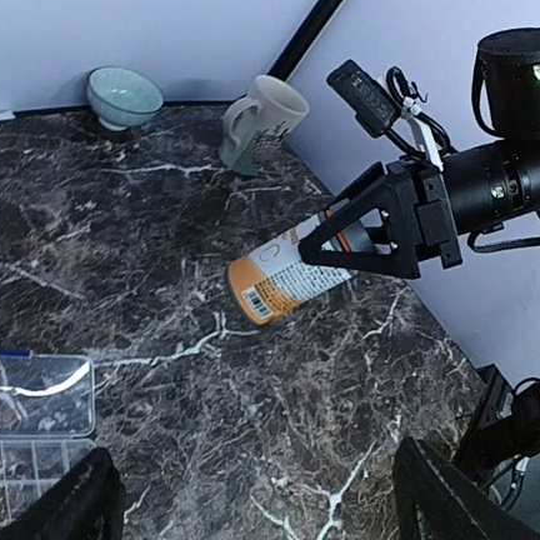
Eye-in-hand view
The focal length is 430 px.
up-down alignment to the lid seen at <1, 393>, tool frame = 14.5 cm down.
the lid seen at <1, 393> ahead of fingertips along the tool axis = 15.6 cm.
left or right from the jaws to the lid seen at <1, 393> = Left.
